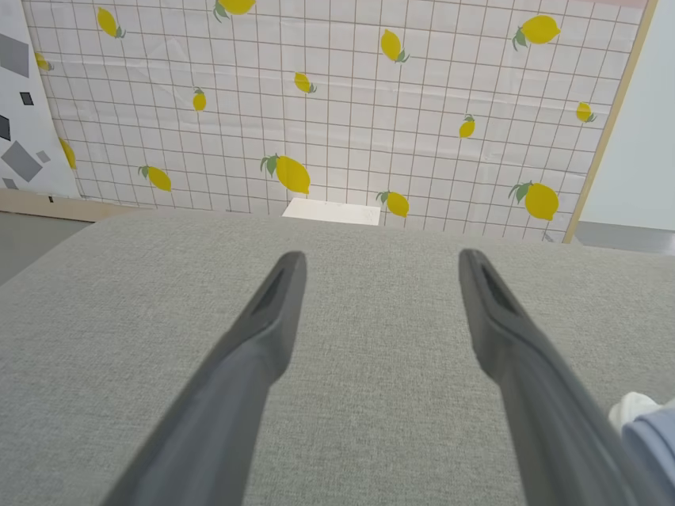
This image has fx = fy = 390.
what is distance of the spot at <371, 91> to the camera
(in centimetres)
Depth: 78.8 centimeters.
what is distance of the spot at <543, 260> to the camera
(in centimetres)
Depth: 36.8 centimeters.
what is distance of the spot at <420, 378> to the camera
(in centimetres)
Depth: 23.9 centimeters.
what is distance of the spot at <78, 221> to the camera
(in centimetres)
Depth: 111.8 centimeters.
